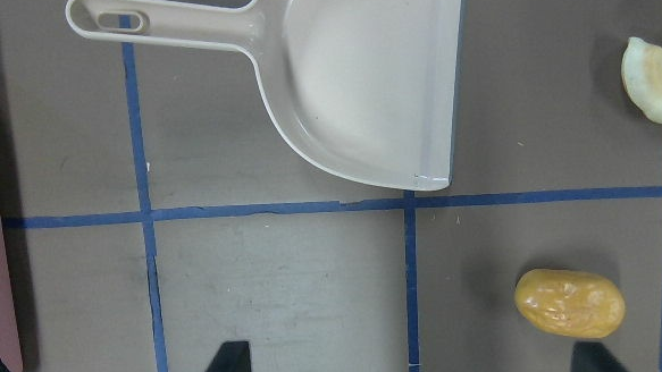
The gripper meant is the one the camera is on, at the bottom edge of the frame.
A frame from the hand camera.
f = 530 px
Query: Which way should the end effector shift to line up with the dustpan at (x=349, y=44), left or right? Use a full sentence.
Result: The dustpan at (x=349, y=44) lies to the gripper's left.
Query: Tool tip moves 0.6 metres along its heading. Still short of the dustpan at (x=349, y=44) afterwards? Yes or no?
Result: No.
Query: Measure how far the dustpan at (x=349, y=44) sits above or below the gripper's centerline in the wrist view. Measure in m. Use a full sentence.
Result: In the wrist camera image, the vertical offset of the dustpan at (x=349, y=44) from the gripper's pointing line is 0.136 metres up.
